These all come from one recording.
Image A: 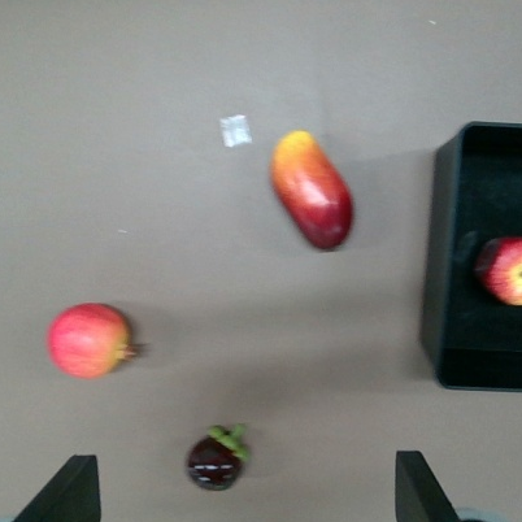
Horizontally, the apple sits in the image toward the right.
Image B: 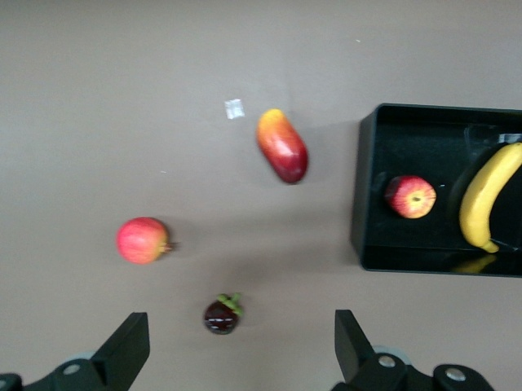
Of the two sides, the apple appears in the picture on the right.
